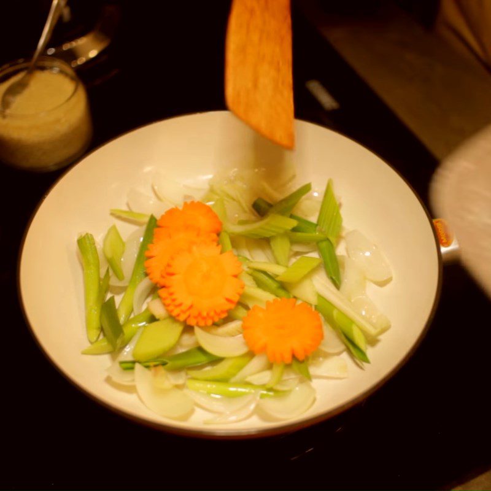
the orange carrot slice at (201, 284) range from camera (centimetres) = 46.3
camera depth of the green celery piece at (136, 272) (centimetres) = 49.9
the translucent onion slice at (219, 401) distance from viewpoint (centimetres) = 44.6
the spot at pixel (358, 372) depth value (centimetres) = 46.0
